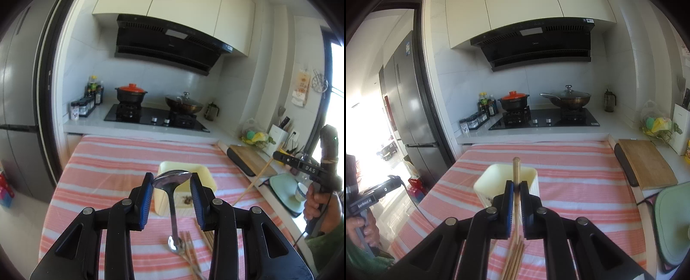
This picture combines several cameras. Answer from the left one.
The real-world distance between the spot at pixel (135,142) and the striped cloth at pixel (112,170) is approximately 25.3 centimeters.
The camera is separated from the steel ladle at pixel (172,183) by 12.4 centimeters.
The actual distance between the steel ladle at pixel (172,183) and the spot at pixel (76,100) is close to 95.4 centimeters.
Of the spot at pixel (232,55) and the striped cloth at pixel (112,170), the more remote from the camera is the spot at pixel (232,55).
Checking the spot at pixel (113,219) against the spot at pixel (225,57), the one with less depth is the spot at pixel (113,219).
